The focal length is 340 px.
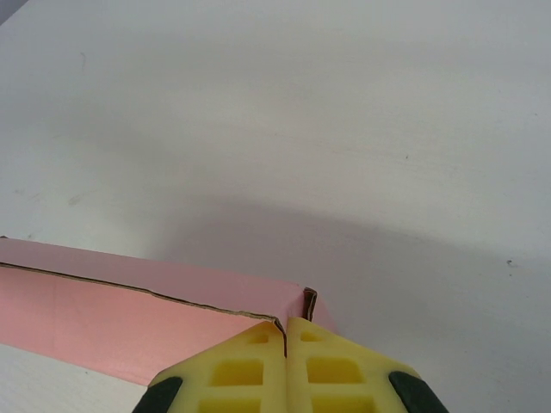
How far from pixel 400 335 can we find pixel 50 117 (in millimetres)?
404

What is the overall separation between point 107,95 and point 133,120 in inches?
2.47

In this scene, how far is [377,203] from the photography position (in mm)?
233

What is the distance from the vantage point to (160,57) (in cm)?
37.6

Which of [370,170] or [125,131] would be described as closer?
[370,170]

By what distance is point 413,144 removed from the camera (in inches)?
9.81

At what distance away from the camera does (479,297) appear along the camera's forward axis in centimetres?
19.1

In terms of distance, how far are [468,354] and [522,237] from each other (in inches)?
3.10

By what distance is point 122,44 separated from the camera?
1.338 ft

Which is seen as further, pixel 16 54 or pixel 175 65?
pixel 16 54

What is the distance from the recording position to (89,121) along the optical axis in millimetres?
347

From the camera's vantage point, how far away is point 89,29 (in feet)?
1.458

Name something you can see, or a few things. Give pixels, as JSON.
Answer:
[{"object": "paper box", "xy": [112, 314]}]

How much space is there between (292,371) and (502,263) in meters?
0.185

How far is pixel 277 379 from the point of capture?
0.063 metres

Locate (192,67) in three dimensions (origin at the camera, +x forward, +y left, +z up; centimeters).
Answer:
(35.4, 9.0, 14.7)

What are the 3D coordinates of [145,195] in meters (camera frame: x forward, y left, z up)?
(0.280, 0.110, 0.009)

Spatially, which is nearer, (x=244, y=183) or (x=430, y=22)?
(x=244, y=183)
